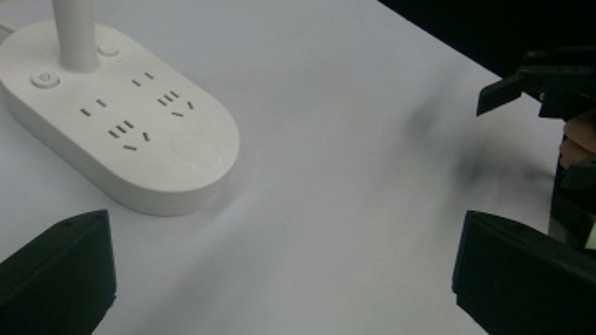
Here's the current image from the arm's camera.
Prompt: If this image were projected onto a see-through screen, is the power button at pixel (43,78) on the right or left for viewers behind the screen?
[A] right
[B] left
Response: A

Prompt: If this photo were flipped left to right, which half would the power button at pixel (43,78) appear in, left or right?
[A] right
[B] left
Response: A

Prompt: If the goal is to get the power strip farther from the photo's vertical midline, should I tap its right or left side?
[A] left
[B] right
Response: B

